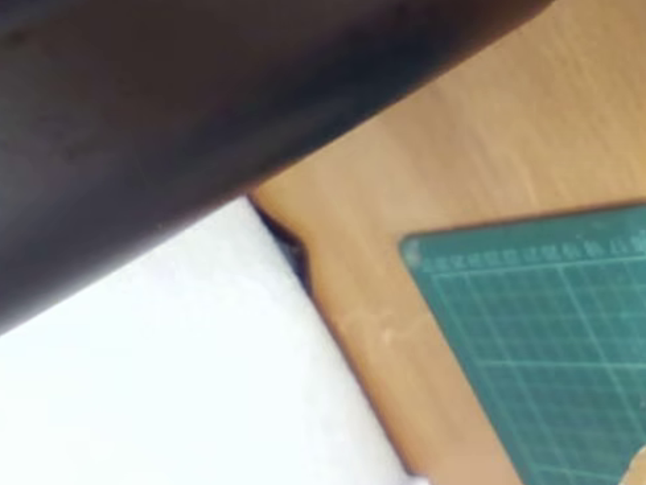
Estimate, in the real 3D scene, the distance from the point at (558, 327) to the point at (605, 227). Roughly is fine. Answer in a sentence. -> The Euclidean distance from the point at (558, 327) to the point at (605, 227) measures 3 inches.
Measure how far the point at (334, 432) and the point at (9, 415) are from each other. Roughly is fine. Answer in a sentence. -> The point at (334, 432) and the point at (9, 415) are 8 inches apart.
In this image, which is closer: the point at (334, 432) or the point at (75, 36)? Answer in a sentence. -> Measured from the camera, the closer of the point at (334, 432) and the point at (75, 36) is the point at (75, 36).
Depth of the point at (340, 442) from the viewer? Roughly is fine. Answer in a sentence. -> From the lens, the point at (340, 442) is about 27 inches away.
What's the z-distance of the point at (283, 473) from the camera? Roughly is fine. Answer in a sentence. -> The point at (283, 473) is at a depth of 26 inches.
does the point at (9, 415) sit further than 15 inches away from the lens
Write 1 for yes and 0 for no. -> 1
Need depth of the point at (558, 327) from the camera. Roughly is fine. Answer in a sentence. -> The distance from the camera to the point at (558, 327) is 19 inches.
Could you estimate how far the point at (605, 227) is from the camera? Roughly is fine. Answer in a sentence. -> The estimated depth of the point at (605, 227) from the camera is 17 inches.
